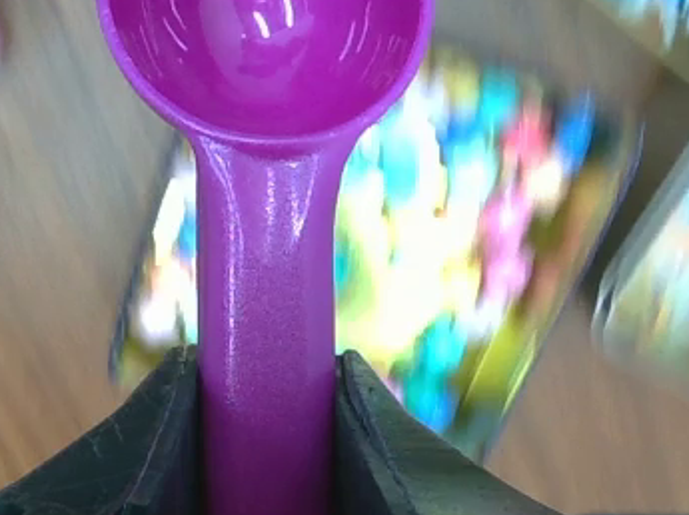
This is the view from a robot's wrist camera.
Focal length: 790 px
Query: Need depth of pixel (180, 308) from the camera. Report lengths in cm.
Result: about 35.0 cm
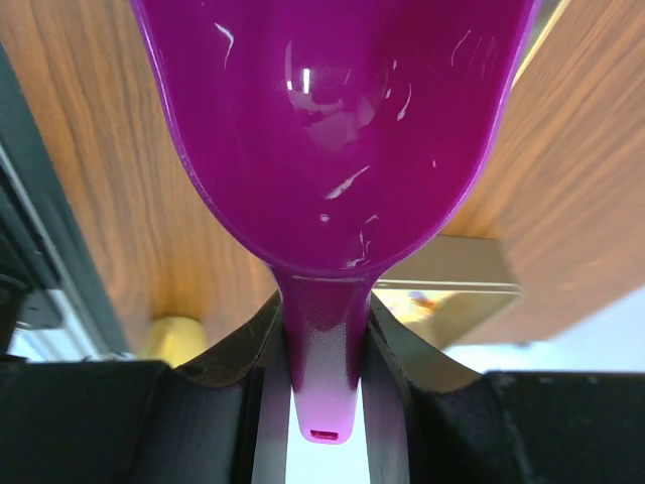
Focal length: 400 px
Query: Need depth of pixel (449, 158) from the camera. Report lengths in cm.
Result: about 7.4 cm
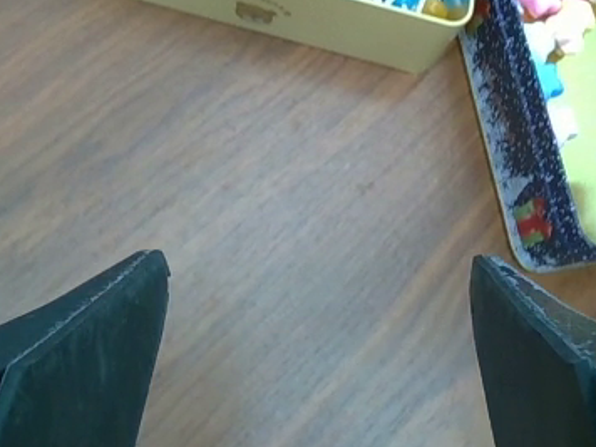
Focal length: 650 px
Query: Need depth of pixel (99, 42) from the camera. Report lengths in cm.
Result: about 30.2 cm
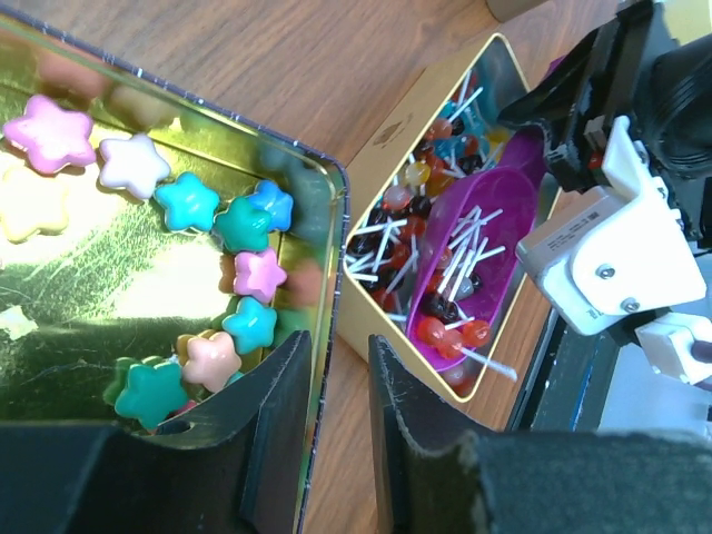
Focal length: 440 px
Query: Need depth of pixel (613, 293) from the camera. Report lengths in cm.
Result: about 14.7 cm
